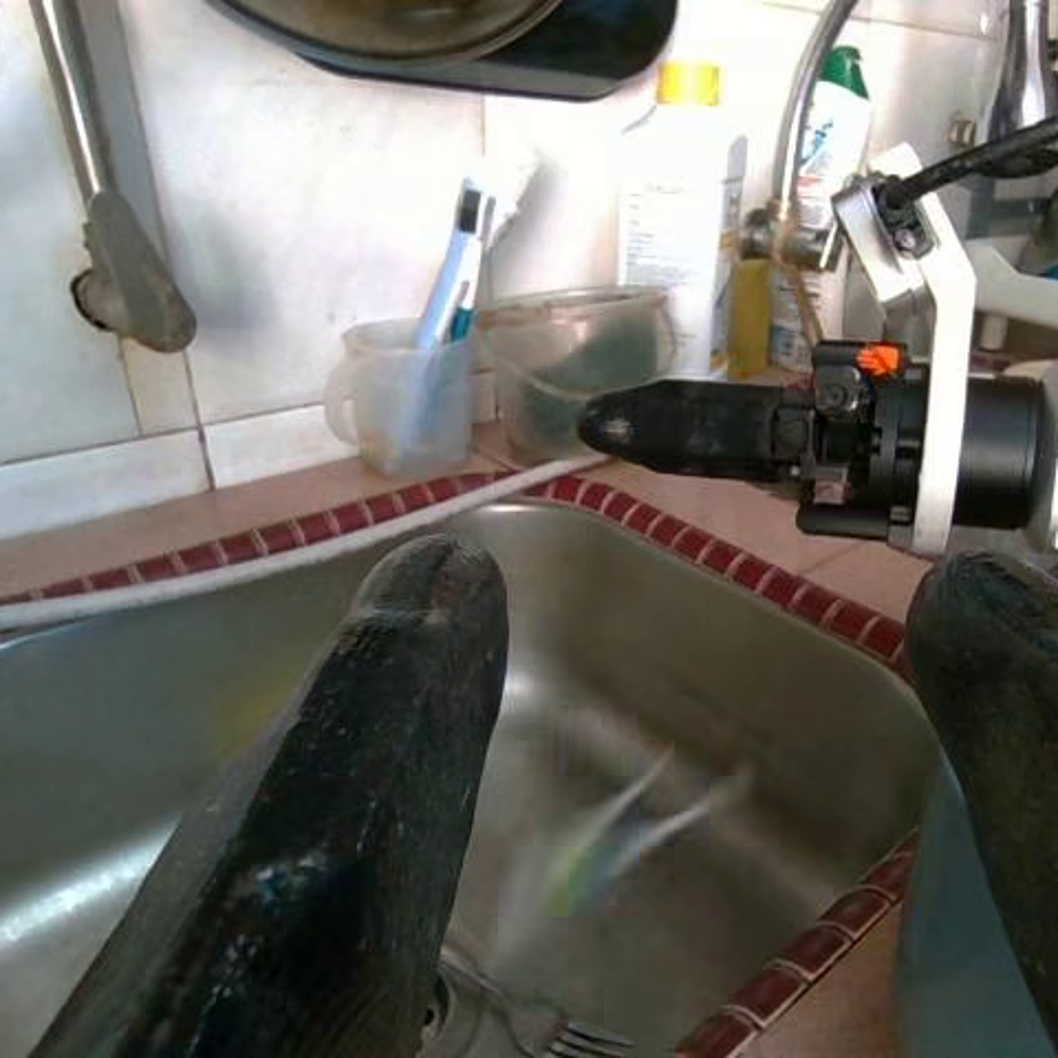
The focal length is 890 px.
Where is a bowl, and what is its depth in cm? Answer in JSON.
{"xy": [567, 347], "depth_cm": 49.8}
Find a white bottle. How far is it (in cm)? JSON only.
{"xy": [686, 164], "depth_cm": 54.4}
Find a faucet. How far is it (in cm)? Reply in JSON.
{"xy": [126, 296], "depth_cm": 37.1}
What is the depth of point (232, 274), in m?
0.464
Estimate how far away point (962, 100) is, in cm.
86.5
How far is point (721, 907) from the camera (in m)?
0.443
